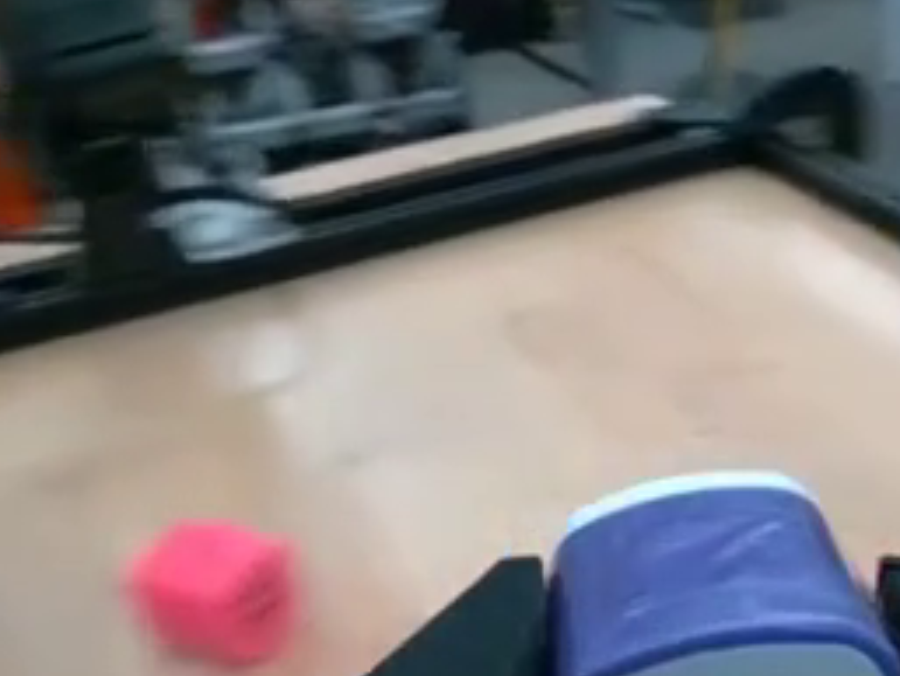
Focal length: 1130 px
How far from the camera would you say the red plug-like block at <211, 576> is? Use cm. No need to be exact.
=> Roughly 35 cm from the viewpoint.
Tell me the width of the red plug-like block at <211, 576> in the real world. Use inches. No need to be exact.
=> About 2 in.
